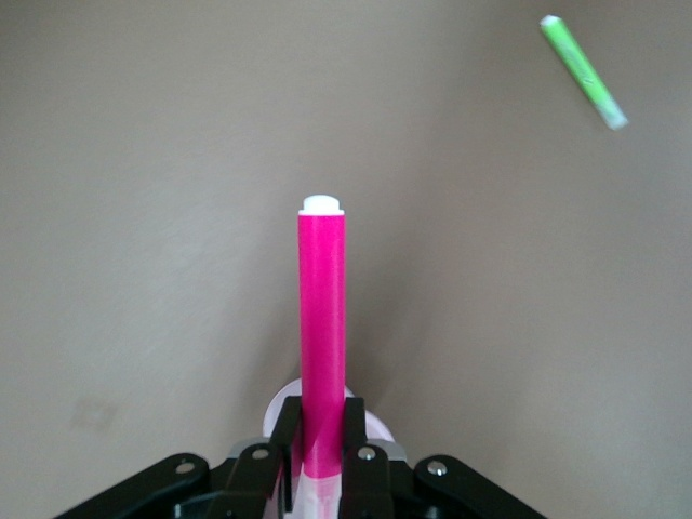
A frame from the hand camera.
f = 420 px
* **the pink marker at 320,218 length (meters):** 0.10
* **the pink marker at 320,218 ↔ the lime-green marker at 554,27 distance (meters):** 0.42
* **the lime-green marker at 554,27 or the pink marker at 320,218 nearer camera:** pink marker
